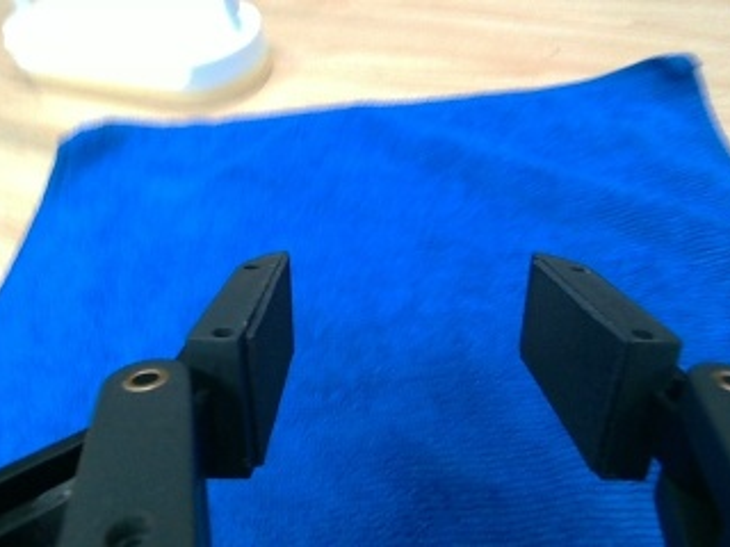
- does the camera sit more than 23 centimeters from the spot at pixel (518,306)
- No.
- What's the z-distance of the spot at pixel (393,210) from the camera (cm)?
- Roughly 20.1 centimeters.
- Could you figure out which of the spot at pixel (546,507) and the spot at pixel (284,260) is farther away?
- The spot at pixel (546,507).
- Give the depth of the spot at pixel (496,386) relative to the camera. (Unit: cm)
- Roughly 15.8 centimeters.
- What is the depth value of the spot at pixel (557,190) (cm)?
- Roughly 20.0 centimeters.
- What's the depth of the spot at pixel (418,181) in this frame (cm)?
- Roughly 20.9 centimeters.
